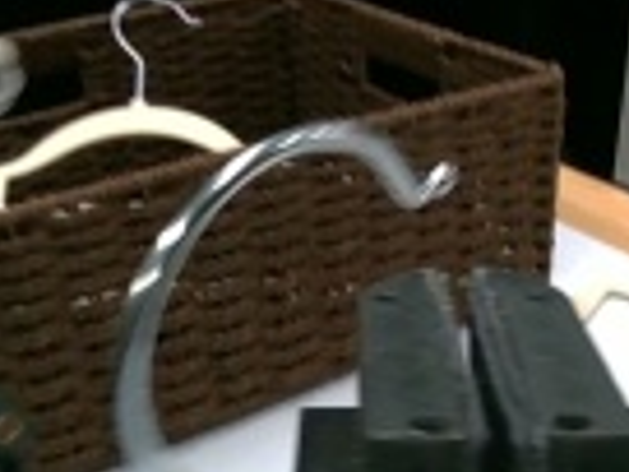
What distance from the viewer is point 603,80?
5.461 feet

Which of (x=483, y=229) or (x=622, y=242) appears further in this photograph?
(x=622, y=242)

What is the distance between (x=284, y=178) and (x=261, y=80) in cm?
28.5

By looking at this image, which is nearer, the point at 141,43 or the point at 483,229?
the point at 483,229

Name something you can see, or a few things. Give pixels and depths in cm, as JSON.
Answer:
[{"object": "brown wicker basket", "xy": [316, 201], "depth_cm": 42.6}]

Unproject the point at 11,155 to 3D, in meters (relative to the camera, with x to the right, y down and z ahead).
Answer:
(-0.181, -0.048, 0.618)

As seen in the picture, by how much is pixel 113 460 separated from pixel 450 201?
0.189 m

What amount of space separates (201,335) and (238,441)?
0.173 ft

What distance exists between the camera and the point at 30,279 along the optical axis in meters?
0.371

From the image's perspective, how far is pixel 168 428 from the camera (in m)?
0.424

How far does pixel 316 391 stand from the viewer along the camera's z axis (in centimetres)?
46.1

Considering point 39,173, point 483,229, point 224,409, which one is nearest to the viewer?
point 224,409

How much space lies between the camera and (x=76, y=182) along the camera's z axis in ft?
1.997

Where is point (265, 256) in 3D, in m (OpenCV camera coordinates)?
(-0.020, 0.009, 0.420)

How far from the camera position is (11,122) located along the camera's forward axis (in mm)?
615

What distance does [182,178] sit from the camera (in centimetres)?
39.0

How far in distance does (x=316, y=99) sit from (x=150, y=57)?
4.35 inches

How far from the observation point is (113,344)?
39.7cm
